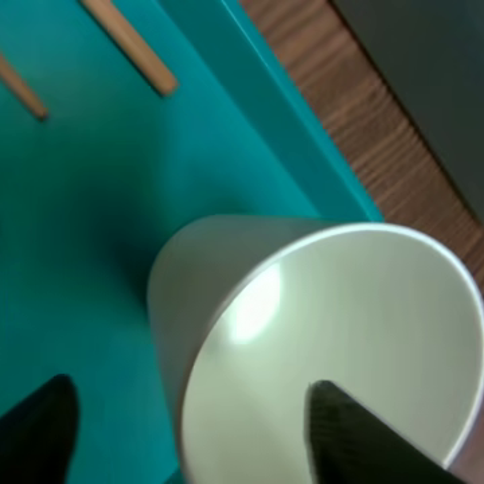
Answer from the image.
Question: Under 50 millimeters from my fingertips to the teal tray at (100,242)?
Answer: No.

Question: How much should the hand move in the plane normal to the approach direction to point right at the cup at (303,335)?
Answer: 39 millimeters to the right; 25 millimeters down.

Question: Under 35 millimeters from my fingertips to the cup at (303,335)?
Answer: No.

